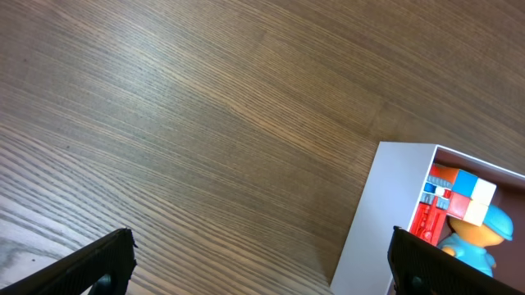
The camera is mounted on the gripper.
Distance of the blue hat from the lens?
11.6 inches
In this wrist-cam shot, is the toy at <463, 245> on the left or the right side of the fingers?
right
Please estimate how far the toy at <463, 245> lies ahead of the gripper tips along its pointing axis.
6.2 inches
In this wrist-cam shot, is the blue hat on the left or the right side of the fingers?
right
